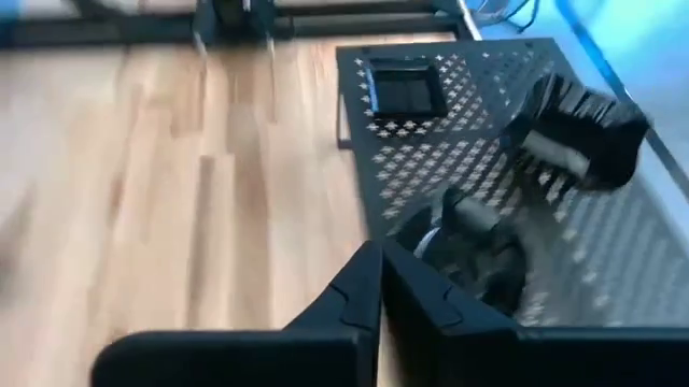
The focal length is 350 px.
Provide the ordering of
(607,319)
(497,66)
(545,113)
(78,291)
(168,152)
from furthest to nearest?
(168,152) → (78,291) → (497,66) → (545,113) → (607,319)

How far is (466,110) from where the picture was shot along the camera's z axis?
30.5 centimetres

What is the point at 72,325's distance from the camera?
1.134 ft

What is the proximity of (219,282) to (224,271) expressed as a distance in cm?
1.2

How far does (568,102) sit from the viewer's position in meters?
0.27

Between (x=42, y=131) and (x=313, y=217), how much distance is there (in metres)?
0.38

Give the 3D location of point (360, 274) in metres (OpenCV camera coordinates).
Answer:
(0.002, 0.018, 0.079)

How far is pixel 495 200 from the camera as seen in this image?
0.861 feet

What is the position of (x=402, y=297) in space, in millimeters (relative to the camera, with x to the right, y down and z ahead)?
(11, 23, 76)

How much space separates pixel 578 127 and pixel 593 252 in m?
0.10

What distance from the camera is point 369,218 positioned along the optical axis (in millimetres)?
250

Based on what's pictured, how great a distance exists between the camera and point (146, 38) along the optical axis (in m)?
0.53

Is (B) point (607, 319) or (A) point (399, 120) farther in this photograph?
(A) point (399, 120)

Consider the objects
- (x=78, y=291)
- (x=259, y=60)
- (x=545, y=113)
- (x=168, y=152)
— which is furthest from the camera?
(x=259, y=60)

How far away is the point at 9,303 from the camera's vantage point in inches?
13.87

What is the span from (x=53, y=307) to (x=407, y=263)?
1.399 feet

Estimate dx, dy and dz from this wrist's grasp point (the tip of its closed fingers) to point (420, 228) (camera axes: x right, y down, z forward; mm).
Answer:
(35, 4, 123)

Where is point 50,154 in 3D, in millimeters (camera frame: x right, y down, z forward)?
(-384, -51, 440)

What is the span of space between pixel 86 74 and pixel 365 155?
48.6cm

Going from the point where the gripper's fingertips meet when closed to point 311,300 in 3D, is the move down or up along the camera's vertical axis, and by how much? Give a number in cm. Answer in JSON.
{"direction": "down", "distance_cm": 9.4}

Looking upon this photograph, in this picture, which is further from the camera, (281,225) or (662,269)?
(281,225)

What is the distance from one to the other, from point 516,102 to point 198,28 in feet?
1.55

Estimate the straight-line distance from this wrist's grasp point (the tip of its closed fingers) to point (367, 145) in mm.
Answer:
181

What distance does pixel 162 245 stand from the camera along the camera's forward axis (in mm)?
390

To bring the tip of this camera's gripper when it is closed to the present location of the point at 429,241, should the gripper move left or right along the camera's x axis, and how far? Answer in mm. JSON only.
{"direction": "right", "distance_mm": 40}

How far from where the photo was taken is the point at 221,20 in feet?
1.77

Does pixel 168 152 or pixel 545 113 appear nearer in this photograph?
pixel 545 113
